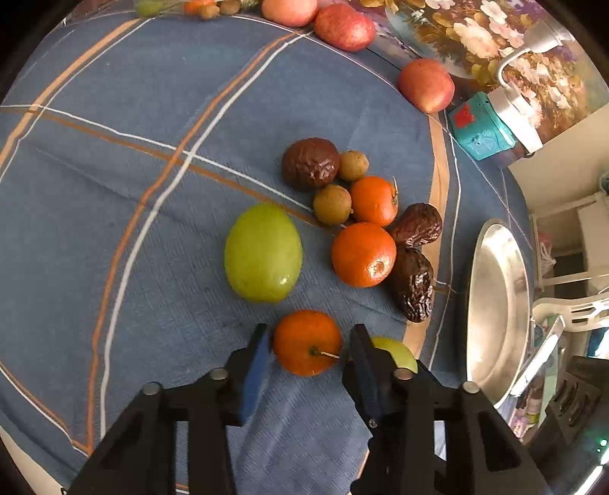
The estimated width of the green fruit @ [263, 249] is 1.4 inches.
